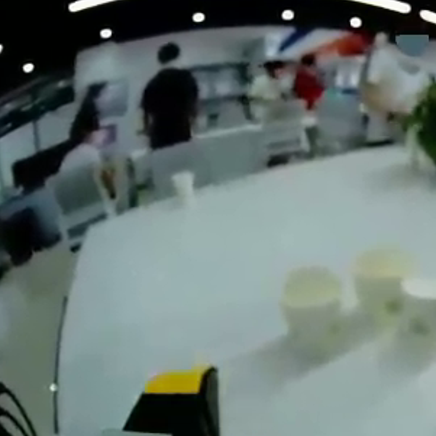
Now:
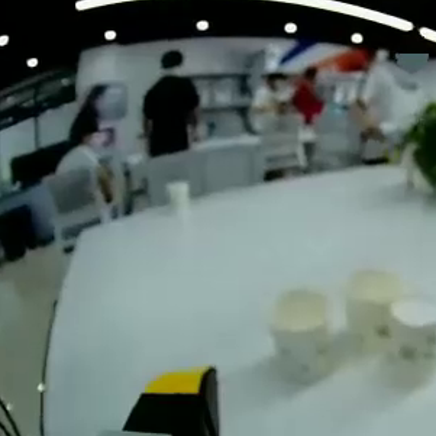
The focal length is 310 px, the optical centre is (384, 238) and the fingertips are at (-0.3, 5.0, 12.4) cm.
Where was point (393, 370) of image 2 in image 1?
[404, 344]
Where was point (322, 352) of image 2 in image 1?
[333, 331]
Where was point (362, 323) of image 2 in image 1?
[373, 302]
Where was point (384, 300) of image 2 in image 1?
[394, 277]
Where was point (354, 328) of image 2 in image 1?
[364, 307]
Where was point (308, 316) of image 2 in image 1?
[320, 292]
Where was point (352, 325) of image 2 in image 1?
[363, 304]
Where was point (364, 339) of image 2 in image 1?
[375, 317]
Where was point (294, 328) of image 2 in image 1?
[306, 304]
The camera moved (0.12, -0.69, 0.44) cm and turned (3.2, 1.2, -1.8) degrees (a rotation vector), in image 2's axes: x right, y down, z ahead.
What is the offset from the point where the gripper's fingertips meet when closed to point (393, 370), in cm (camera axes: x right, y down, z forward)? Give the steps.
Same point in image 1: (404, 344)
Lens distortion: small
Corrected for the turn = (404, 344) rotated by (-3.2, -1.2, 1.8) degrees = (394, 364)
Disparity in y = 364 − 370 = -6 px, too small to triangulate
Estimated depth ≈ 31.4 cm
Right of the camera ≈ 1.0 cm
Down from the camera ≈ 14.3 cm
From the fingertips = (right, down, depth) − fingertips = (1.0, 14.3, 31.4) − (-0.3, 5.0, 12.4) = (1.3, 9.3, 19.0) cm
Would closing now pinch that exact spot? no
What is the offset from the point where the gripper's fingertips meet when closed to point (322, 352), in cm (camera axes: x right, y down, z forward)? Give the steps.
Same point in image 1: (333, 331)
Lens distortion: small
Corrected for the turn = (333, 331) rotated by (-3.2, -1.2, 1.8) degrees = (322, 349)
Disparity in y = 349 − 352 = -3 px, too small to triangulate
Estimated depth ≈ 29.2 cm
Right of the camera ≈ -6.2 cm
Down from the camera ≈ 11.5 cm
From the fingertips = (right, down, depth) − fingertips = (-6.2, 11.5, 29.2) − (-0.3, 5.0, 12.4) = (-5.9, 6.5, 16.8) cm
Would closing now pinch that exact spot? no
